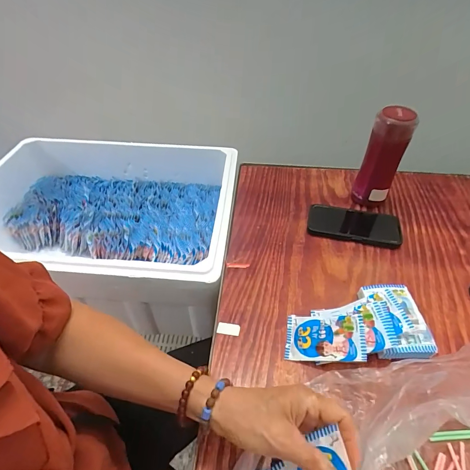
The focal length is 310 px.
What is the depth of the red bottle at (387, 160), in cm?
58.1
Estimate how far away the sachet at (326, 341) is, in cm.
42.1
